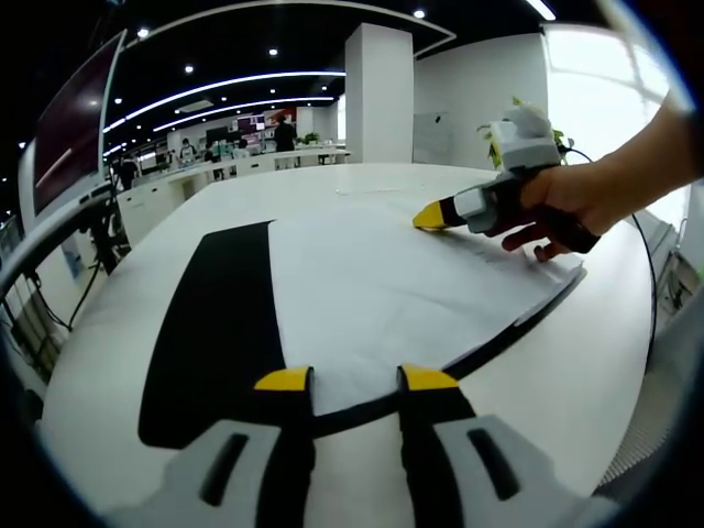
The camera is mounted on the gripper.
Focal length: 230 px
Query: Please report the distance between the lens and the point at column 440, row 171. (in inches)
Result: It's roughly 35.6 inches from the lens.
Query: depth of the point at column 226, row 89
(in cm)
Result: 386.3 centimeters from the camera.
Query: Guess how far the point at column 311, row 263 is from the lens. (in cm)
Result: 22.5 centimeters from the camera.
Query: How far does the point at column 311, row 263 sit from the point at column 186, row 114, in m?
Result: roughly 7.411 meters
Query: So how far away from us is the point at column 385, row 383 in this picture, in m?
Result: The point at column 385, row 383 sits about 0.114 meters away.
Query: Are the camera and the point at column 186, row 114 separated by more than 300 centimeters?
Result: Yes
